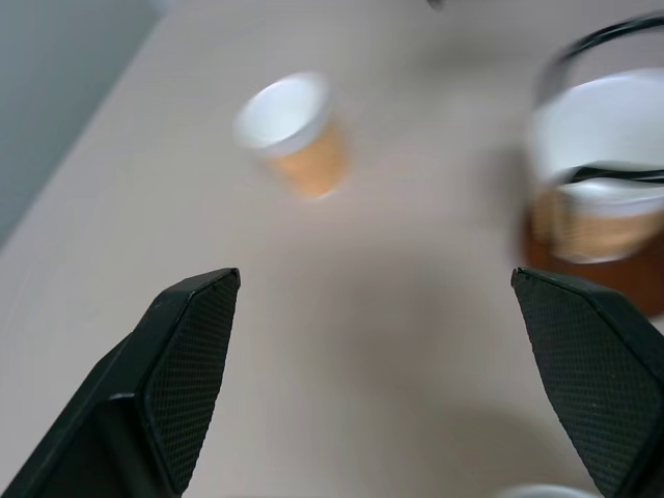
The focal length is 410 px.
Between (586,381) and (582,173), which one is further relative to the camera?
(582,173)

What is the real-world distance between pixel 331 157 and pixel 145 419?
29.8 cm

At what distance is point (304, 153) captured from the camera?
31.4 cm

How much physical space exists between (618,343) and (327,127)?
0.277 metres

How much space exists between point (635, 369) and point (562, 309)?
0.021 meters

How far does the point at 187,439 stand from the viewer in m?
0.070

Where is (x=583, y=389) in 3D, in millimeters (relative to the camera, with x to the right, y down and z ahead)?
(47, 26, 75)

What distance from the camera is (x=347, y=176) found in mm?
370

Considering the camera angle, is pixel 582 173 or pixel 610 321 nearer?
pixel 610 321

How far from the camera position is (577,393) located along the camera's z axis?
7.7 cm

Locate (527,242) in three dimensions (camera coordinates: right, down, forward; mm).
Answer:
(129, -5, 268)

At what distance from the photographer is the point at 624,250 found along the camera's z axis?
218 mm

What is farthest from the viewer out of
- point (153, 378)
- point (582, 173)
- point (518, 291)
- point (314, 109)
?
point (314, 109)

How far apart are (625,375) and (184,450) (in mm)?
73

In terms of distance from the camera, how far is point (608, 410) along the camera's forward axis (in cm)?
6.8

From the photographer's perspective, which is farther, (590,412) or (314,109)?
(314,109)

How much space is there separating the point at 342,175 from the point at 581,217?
21.6 centimetres

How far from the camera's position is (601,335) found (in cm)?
6.9

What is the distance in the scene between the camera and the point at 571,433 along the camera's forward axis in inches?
3.13

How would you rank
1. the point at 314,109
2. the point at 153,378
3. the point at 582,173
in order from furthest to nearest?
the point at 314,109, the point at 582,173, the point at 153,378

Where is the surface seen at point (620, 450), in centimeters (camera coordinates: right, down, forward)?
(4.7, 3.3, 6.5)

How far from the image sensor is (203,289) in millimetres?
81

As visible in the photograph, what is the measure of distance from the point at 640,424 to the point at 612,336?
0.013 meters
